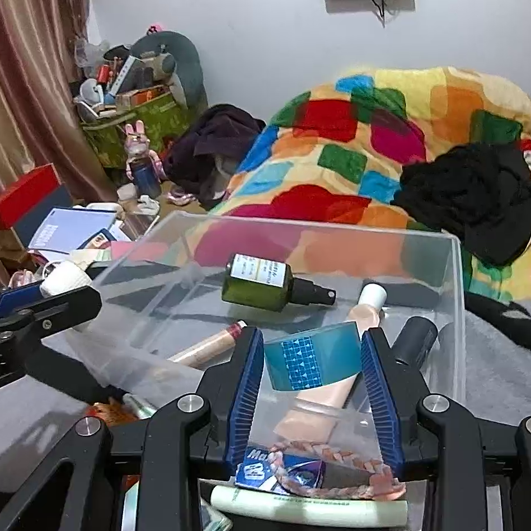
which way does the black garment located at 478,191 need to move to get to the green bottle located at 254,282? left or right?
left

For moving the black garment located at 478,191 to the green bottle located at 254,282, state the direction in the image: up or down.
down

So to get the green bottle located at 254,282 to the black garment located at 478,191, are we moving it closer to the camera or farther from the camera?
farther

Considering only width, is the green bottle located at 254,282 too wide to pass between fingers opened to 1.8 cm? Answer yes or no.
yes

